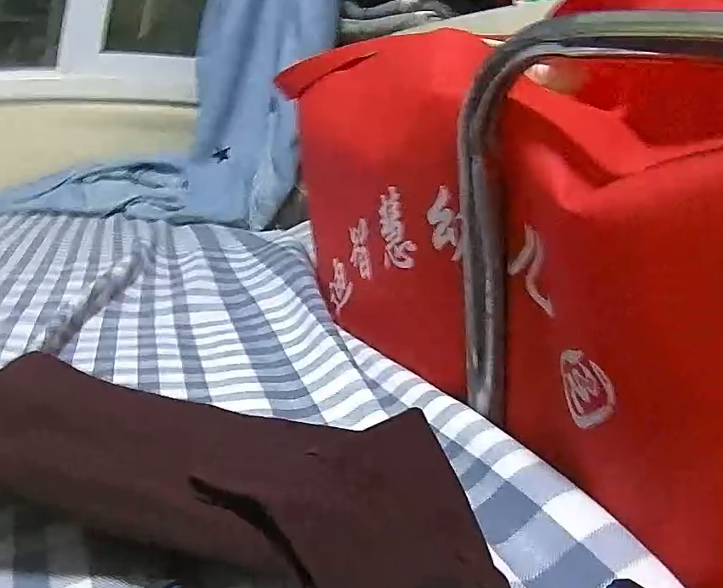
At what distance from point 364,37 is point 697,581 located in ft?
3.864

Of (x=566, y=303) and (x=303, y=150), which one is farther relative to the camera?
(x=303, y=150)

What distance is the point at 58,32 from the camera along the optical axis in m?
1.330

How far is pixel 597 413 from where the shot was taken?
0.258 m

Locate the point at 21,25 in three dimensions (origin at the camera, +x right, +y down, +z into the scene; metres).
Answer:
(-0.811, -0.696, 1.290)

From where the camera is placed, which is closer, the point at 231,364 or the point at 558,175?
the point at 558,175

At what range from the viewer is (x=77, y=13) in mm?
1313

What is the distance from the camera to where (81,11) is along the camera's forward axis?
4.317ft

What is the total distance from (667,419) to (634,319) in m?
0.041

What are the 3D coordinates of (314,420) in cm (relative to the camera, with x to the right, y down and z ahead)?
(-2.7, 7.2, 36.0)

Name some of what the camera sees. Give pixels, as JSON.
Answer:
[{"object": "sleeve", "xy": [182, 474]}]

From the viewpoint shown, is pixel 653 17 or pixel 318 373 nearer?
pixel 653 17

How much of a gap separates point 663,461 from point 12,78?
1.475 meters

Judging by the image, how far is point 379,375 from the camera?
1.355 ft

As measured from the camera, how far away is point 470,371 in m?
0.355

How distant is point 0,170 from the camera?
4.139 ft

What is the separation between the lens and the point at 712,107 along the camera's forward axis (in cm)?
22.3

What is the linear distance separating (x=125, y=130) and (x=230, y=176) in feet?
1.269
